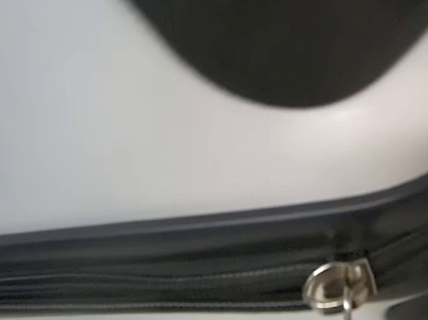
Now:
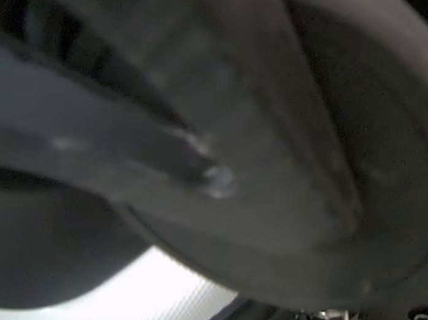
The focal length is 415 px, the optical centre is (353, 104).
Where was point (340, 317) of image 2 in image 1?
moved
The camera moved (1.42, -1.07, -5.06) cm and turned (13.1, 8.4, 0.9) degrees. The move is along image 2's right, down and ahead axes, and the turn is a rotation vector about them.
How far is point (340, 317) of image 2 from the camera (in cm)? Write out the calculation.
In image 1: it moved, so can't triangulate
Depth by eye ≈ 9.1 cm
